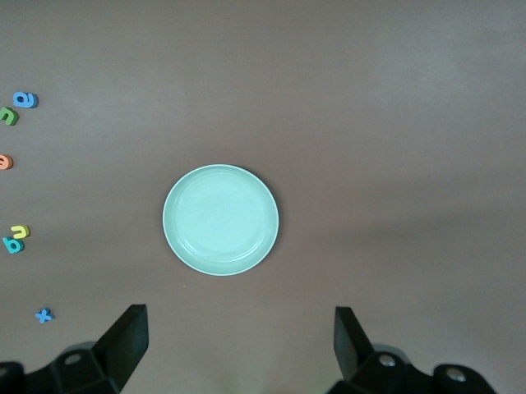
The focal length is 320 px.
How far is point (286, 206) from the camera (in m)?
0.57
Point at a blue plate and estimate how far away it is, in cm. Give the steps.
Pixel: (219, 213)
Opposite edges: (163, 219), (278, 219)
Apparent size = 278 - 163 = 115 px
Real size ~ 19.9 cm
Distance = focal length * real size / apparent size = 320 * 19.9 / 115 = 55.4 cm
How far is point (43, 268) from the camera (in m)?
0.59
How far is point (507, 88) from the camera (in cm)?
52.5
